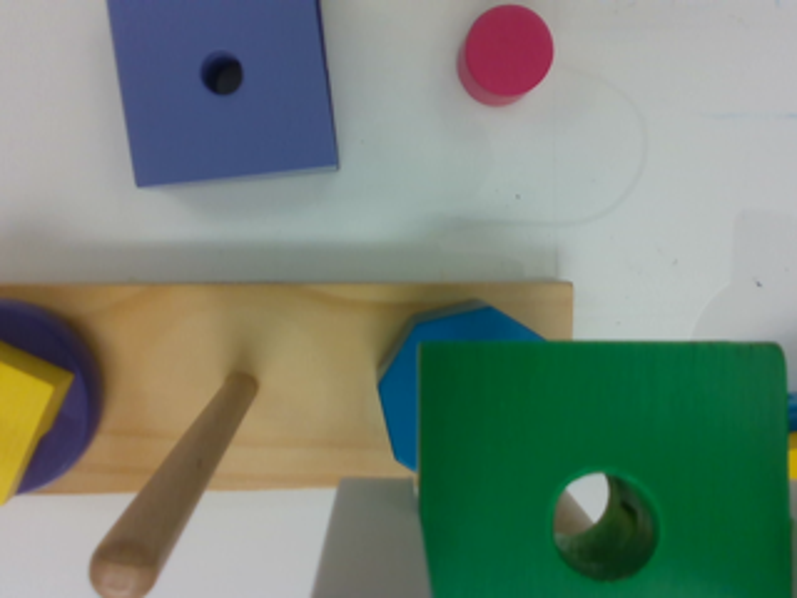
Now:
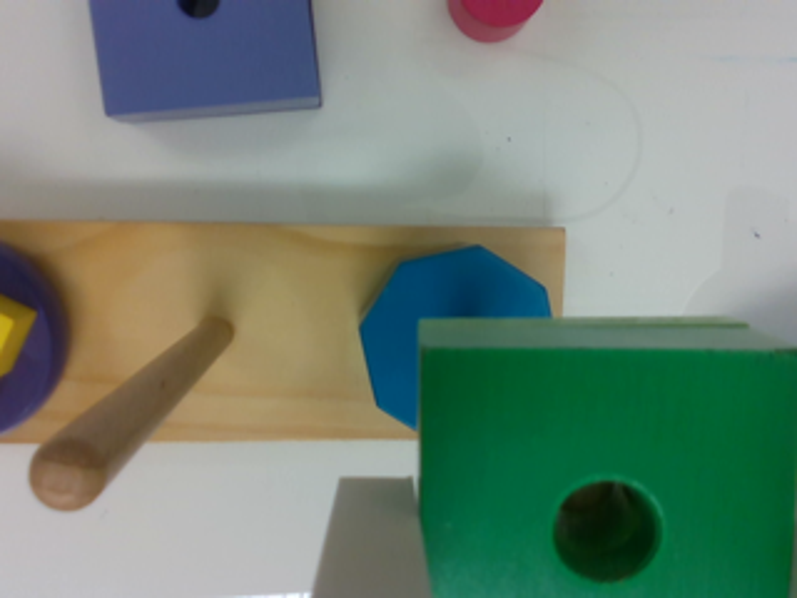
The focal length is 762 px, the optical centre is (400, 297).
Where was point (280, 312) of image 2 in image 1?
[301, 367]
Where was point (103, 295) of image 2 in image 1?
[135, 353]
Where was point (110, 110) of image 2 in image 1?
[141, 182]
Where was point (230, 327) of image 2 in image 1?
[255, 382]
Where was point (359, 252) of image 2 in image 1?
[377, 310]
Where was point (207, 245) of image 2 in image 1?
[233, 305]
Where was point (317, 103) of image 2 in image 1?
[335, 168]
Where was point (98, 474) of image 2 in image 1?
[150, 571]
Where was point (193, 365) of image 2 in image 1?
[223, 433]
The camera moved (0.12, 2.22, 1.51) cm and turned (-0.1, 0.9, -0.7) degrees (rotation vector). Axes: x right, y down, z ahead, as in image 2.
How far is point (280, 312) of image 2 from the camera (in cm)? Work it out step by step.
In image 1: (301, 367)
Lens distortion: small
Without the rotation = (301, 367) rotated by (0.1, -0.9, 0.7) degrees = (288, 365)
Disparity in y = 365 − 312 = 53 px
Pixels from centre = 365 − 297 = 68 px
Depth = (focal length × move down − pixels from centre × move ahead) / disparity = (762 × 2.22 − 68 × 1.51) / 53 = (1691.64 − 102.68) / 53 = 1588.96 / 53 = 30.0 cm
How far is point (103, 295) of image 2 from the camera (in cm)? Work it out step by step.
In image 1: (135, 353)
Lens distortion: small
Without the rotation = (135, 353) rotated by (0.1, -0.9, 0.7) degrees = (121, 349)
Disparity in y = 349 − 295 = 54 px
Pixels from centre = 349 − 297 = 52 px
Depth = (focal length × move down − pixels from centre × move ahead) / disparity = (762 × 2.22 − 52 × 1.51) / 54 = (1691.64 − 78.52) / 54 = 1613.12 / 54 = 29.9 cm
